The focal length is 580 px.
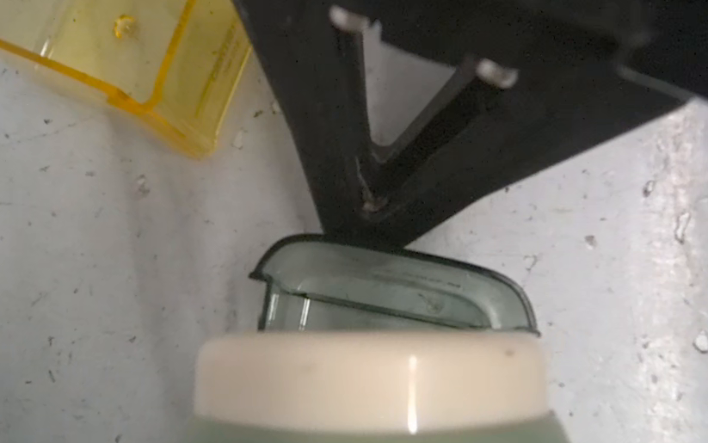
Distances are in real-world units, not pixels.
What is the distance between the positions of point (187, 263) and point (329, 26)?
0.085 meters

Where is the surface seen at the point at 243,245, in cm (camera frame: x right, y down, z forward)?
(-2.7, 0.6, 14.2)

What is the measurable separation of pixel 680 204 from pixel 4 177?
0.546ft

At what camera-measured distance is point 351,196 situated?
0.362 feet

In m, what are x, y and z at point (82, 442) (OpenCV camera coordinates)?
(-0.066, 0.050, 0.138)

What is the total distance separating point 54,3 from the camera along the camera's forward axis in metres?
0.155

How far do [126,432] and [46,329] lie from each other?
0.032m

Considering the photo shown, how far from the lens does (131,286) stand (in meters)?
0.143

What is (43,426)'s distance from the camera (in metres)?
0.139

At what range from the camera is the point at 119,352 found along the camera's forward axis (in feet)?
0.461

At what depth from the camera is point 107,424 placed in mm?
138

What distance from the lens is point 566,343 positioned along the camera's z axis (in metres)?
0.133

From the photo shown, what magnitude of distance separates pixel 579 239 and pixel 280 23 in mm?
92

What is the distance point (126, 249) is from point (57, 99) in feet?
0.138

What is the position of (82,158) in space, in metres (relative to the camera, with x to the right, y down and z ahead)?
(-0.069, -0.015, 0.149)

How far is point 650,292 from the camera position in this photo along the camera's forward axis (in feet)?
0.436

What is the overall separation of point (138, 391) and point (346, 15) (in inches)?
4.12

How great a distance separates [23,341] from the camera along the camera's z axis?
0.143 meters
